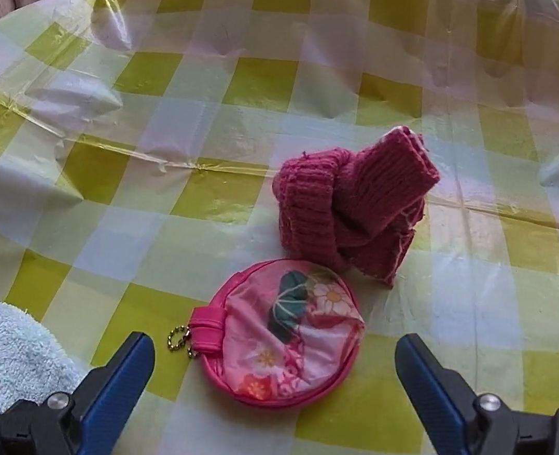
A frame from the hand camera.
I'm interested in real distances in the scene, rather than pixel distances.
range the spot at column 162, row 318 to the spot at column 450, row 228:
17.7 cm
the spot at column 71, row 372 depth estimate:
12.0 cm
the spot at column 471, row 170 depth from viewpoint:
20.7 cm
depth to the spot at column 450, row 228:
17.8 cm
